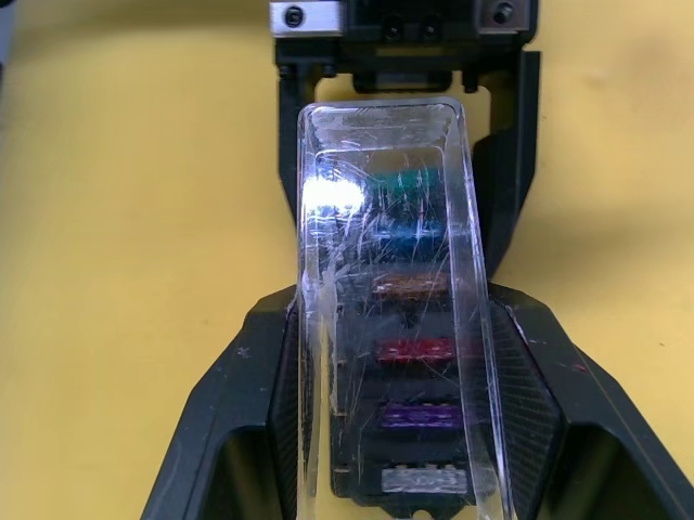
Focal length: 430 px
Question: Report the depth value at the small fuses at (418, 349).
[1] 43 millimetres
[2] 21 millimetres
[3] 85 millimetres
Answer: 3

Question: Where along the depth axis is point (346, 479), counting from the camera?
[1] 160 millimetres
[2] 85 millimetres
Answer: 2

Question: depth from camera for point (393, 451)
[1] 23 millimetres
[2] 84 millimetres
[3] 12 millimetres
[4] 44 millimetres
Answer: 2

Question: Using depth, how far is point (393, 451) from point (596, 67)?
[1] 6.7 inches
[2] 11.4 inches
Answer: 1

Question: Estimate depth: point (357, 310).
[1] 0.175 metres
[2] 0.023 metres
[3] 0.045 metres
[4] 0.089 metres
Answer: 4

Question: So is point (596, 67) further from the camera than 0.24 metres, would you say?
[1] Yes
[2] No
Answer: 2

